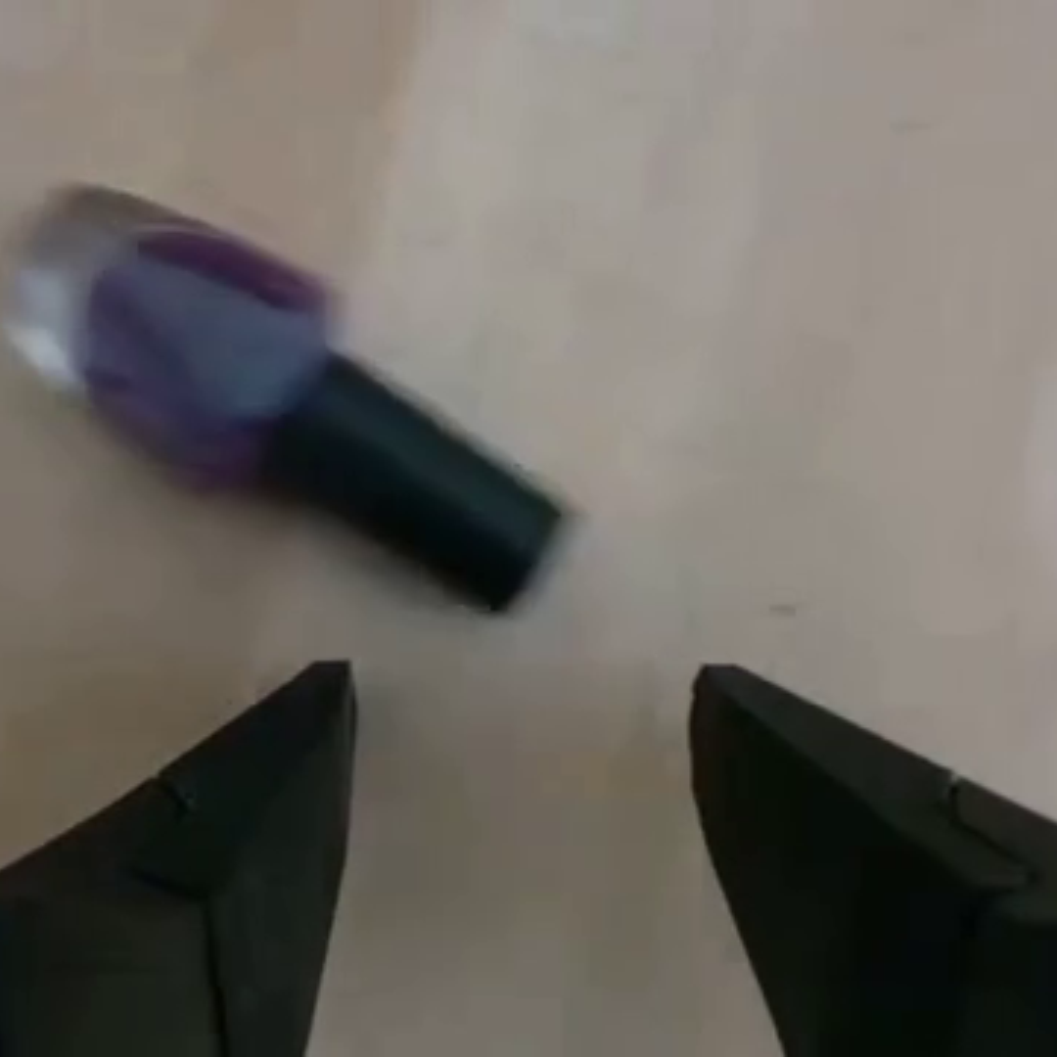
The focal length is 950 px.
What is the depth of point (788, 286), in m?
0.124
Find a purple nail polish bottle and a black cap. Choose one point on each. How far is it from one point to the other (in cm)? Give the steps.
Purple nail polish bottle: pixel (186, 353), depth ~ 9.3 cm
Black cap: pixel (421, 497), depth ~ 9.8 cm
Gap across the image ~ 2.7 cm
Depth gap = 9.8 - 9.3 = 0.5 cm
Straight-line distance = sqrt(gap across the image**2 + depth gap**2) = sqrt(2.7**2 + 0.5**2) = 2.7 cm
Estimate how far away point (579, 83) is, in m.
0.121
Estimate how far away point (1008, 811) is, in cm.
6.9
